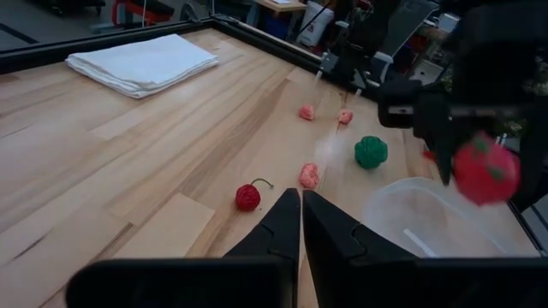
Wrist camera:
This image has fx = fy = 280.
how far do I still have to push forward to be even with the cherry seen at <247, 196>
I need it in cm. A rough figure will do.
15 cm.
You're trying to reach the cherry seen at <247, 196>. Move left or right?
Left.
